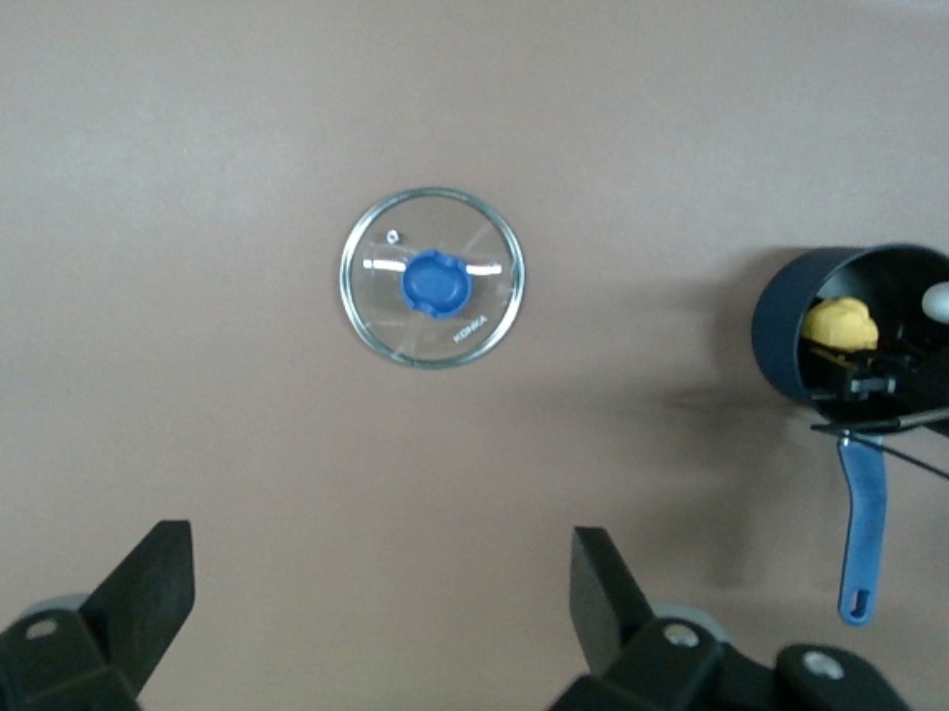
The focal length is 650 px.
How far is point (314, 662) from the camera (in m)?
0.670
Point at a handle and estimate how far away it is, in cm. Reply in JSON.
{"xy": [866, 529], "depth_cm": 55.2}
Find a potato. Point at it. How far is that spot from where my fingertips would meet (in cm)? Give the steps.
Where the fingertips would meet: pixel (382, 563), depth ≈ 16.4 cm
Potato: pixel (843, 322), depth ≈ 58.4 cm
Ahead = object depth - fingertip depth = 58.4 - 16.4 = 42.0 cm
Right of the fingertips ≈ 39.5 cm
Down from the fingertips ≈ -6.0 cm
Distance = √(ahead² + right² + down²) = √(42.0² + 39.5² + (-6.0)²) = 58.0 cm
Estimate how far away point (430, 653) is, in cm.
67.3
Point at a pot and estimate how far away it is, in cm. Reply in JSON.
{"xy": [793, 338], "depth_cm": 55.3}
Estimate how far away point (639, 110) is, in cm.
59.6
